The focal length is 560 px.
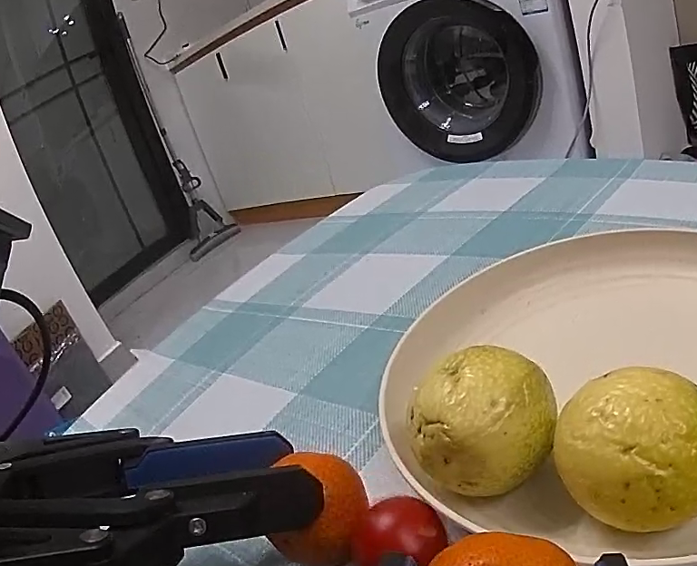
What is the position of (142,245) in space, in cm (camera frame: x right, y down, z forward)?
(-109.6, -25.1, 283.1)

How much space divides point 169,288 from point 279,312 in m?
2.419

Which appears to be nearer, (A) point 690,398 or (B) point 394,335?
(A) point 690,398

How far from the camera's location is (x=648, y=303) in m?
0.240

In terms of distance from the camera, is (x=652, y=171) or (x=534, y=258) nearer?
(x=534, y=258)

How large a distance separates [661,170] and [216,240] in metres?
2.836

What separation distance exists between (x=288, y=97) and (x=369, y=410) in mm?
2297

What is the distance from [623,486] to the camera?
0.399 feet

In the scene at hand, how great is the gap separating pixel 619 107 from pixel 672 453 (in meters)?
1.631

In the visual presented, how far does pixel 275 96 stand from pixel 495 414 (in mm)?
2457

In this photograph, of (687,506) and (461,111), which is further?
(461,111)

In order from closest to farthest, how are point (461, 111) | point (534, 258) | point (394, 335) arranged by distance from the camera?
point (534, 258) < point (394, 335) < point (461, 111)

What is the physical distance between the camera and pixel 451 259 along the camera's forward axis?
1.230 feet

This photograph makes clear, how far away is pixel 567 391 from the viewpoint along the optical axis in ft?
0.690

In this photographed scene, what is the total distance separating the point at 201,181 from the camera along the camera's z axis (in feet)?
10.117

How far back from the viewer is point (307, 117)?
2.353 meters

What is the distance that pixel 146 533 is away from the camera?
12.3 centimetres

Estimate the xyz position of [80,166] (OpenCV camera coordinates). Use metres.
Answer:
(-1.363, -0.654, 2.542)

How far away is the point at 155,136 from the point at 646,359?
2983 millimetres

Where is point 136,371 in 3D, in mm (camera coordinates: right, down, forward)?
(-177, 61, 435)

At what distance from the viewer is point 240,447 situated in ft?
0.658

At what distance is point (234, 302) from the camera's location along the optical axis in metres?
0.469

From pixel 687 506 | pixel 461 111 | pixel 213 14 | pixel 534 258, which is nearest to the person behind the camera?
pixel 687 506
